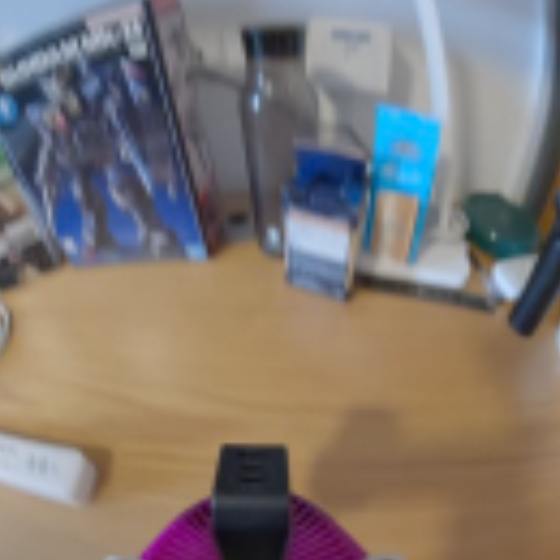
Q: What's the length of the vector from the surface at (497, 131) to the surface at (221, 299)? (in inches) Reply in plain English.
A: Roughly 17.3 inches in a straight line.
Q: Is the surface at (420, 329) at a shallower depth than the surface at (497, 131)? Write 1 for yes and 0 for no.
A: 1
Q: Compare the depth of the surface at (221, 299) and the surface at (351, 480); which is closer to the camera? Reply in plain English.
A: The surface at (351, 480) is in front.
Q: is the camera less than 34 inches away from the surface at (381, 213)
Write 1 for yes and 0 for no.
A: 1
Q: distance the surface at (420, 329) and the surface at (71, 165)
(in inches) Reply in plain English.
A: 15.0 inches
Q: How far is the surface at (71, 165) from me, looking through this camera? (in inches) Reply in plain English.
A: The camera is 12.7 inches from the surface at (71, 165).
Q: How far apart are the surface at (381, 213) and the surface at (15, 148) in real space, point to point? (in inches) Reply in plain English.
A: Straight line: 14.7 inches.
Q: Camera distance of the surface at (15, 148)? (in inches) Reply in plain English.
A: 11.7 inches, roughly.
